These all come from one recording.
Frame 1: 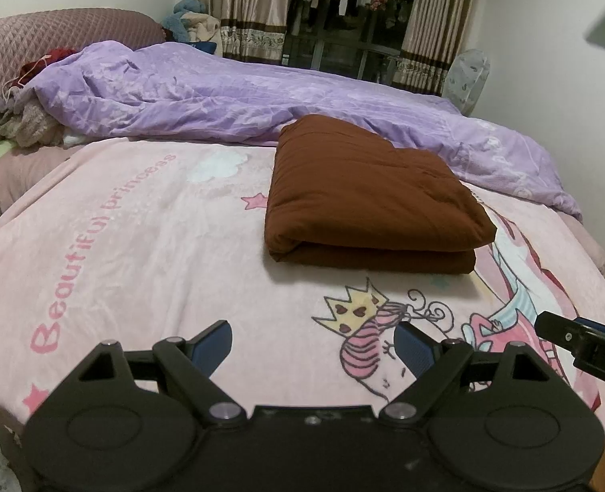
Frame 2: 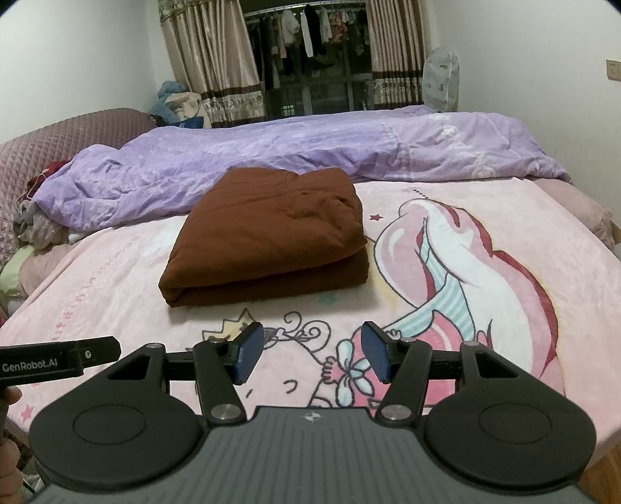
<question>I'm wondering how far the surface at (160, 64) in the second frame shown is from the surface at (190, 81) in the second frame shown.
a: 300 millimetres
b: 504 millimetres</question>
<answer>b</answer>
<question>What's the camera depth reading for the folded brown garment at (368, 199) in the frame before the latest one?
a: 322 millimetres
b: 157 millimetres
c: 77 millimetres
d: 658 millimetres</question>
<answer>a</answer>
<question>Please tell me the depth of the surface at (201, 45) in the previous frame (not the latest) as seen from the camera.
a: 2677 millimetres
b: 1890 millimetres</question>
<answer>b</answer>
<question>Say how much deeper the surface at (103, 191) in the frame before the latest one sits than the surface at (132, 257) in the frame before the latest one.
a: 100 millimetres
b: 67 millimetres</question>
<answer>a</answer>
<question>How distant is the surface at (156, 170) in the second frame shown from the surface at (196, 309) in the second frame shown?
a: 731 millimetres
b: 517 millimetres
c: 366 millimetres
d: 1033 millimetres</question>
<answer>a</answer>
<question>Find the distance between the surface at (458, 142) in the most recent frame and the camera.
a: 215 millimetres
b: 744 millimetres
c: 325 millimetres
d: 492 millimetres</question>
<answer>b</answer>
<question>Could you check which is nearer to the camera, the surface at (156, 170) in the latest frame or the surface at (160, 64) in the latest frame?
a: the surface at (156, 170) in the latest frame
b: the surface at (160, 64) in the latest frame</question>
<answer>a</answer>
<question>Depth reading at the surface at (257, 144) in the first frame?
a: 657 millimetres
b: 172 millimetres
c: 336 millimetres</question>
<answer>a</answer>
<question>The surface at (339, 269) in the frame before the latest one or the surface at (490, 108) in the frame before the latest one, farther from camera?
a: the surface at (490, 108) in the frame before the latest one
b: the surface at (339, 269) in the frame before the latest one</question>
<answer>a</answer>
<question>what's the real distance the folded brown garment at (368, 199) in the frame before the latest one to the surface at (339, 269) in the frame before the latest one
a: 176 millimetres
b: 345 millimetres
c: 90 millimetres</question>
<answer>c</answer>
